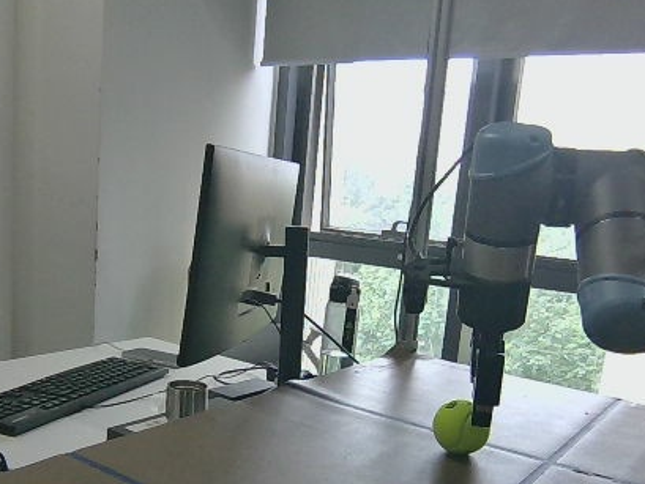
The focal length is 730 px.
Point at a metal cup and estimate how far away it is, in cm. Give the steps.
Location: (185, 396)
Endpoints: (166, 400), (207, 400)
Apparent span = 207 - 166 = 41 px
Real span ≈ 5.6 cm
Distance from the camera = focal length × real span / apparent span = 730 × 5.6 / 41 = 99.7 cm
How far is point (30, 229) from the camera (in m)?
2.567
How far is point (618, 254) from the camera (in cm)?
63.7
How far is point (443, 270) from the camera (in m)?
0.785
